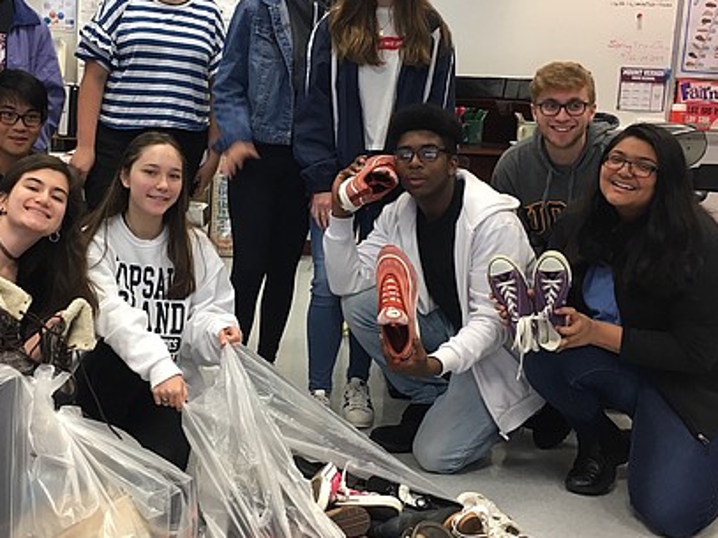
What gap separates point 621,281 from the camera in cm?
238

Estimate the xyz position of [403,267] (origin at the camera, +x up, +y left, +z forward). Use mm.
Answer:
(5, -115, 2462)

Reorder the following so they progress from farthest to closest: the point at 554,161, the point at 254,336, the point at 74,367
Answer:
1. the point at 254,336
2. the point at 554,161
3. the point at 74,367

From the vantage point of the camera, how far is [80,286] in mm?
2048

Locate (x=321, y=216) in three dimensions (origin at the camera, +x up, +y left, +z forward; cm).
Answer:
(16, 11, 272)

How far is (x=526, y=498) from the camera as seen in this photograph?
2538mm

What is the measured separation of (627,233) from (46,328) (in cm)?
144

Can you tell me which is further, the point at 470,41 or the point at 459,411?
the point at 470,41

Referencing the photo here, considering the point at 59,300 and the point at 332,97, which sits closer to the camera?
the point at 59,300

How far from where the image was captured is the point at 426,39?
8.89ft

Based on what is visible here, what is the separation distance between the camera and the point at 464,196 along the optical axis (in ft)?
8.48

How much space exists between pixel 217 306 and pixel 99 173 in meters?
0.75

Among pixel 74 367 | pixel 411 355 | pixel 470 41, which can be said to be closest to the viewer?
pixel 74 367

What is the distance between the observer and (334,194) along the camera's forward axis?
257 cm

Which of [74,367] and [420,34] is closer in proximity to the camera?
[74,367]

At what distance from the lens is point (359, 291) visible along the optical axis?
9.09ft

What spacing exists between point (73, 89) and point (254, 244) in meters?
2.67

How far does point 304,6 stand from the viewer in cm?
282

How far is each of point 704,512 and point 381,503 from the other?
84 cm

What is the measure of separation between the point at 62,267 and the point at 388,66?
3.90ft

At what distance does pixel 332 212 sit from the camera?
262cm

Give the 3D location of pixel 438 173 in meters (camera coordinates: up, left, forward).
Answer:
(0.26, -0.21, 2.50)

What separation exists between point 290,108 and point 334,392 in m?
1.02
